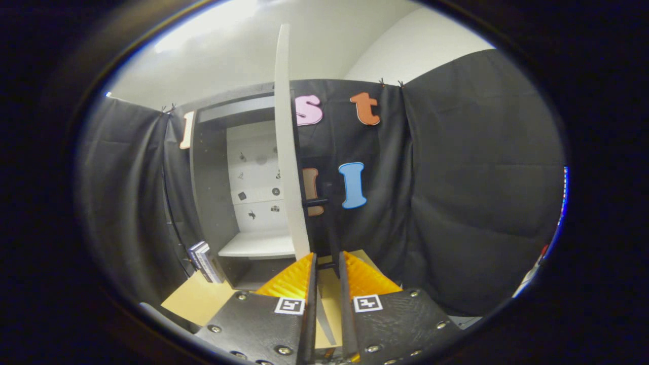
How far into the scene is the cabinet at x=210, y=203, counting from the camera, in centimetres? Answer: About 51cm.
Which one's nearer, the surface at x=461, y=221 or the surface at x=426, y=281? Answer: The surface at x=461, y=221.
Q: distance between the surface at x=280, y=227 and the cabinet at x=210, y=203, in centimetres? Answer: About 37cm.
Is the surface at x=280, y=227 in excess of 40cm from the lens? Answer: Yes.
